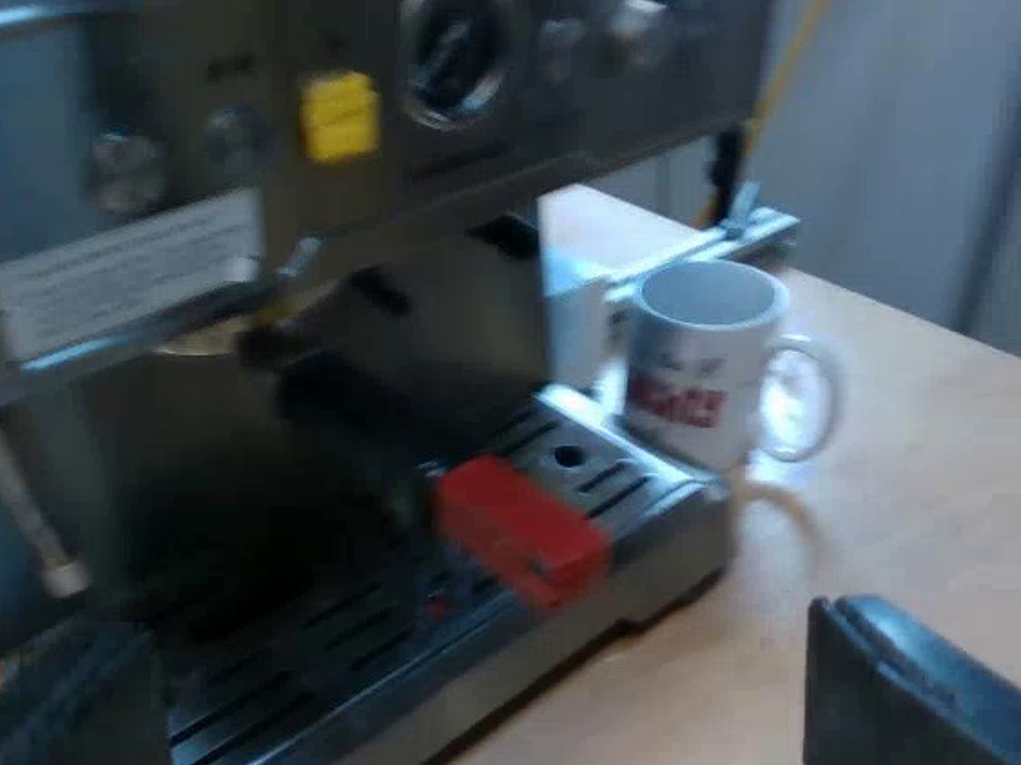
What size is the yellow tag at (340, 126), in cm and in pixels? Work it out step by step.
True size ≈ 2.4 cm
Edges: (340, 73), (340, 164)
Size in the image = 164 − 73 = 91 px
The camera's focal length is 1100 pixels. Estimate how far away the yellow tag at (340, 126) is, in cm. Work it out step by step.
Distance = focal length × true size ÷ size in the image = 1100 × 2.4 ÷ 91 = 29.0 cm
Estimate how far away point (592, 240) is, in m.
0.86
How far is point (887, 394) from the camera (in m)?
0.67
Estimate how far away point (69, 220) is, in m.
0.26
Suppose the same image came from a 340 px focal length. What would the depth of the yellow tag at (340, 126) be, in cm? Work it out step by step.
Distance = focal length × true size ÷ size in the image = 340 × 2.4 ÷ 91 = 9.0 cm
